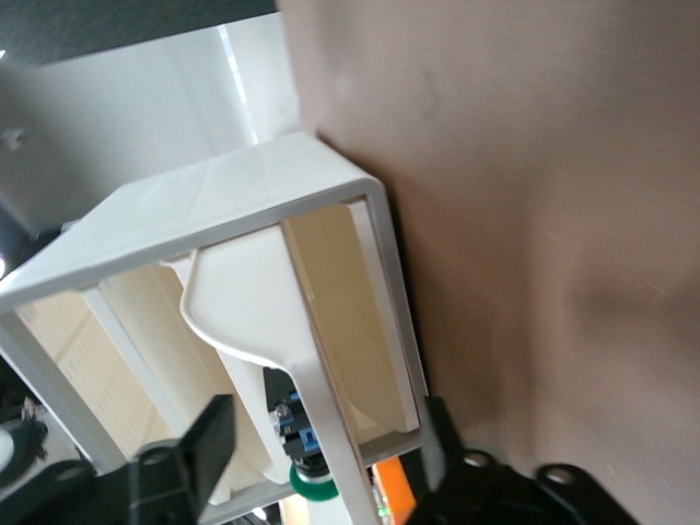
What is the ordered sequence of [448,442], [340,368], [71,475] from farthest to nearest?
[340,368] > [448,442] > [71,475]

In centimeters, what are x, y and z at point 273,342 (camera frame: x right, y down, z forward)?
(-4.3, 4.1, 22.8)

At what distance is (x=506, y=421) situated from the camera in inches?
9.09

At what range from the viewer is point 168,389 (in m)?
0.353

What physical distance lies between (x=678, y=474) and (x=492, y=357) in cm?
10.9

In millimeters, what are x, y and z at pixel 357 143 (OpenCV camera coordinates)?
(3, -112, 384)

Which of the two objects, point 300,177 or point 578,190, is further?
point 300,177

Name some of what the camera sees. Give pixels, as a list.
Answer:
- button (306,455)

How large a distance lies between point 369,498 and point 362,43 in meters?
0.293

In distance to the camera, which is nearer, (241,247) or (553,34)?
(553,34)

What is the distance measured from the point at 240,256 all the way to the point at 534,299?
0.612 ft

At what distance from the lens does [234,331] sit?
233 millimetres

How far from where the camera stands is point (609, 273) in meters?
0.121

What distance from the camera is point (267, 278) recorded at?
0.264 metres

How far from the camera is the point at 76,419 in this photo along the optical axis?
1.105 feet

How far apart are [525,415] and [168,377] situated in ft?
0.942

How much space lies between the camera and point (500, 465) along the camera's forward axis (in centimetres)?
11.1

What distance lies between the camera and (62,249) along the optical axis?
34.1cm
